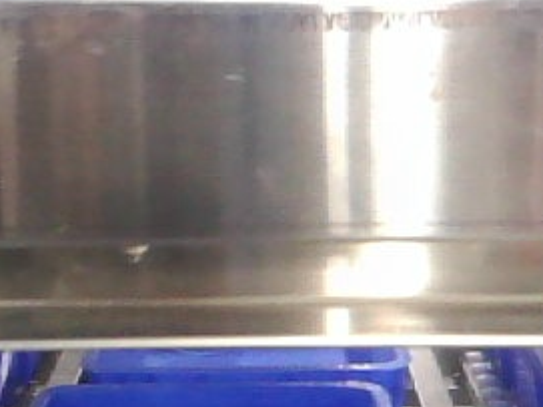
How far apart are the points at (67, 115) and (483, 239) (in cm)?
13.6
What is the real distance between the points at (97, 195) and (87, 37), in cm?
4.5
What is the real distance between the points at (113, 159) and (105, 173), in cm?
0.5
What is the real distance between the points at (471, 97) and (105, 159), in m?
0.103
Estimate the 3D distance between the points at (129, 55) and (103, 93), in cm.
1.3
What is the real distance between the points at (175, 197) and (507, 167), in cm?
9.4
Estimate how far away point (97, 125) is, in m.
0.277
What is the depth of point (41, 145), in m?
0.278
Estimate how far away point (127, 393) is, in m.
0.937
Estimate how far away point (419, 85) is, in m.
0.272
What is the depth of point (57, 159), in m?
0.278
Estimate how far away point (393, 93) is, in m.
0.272
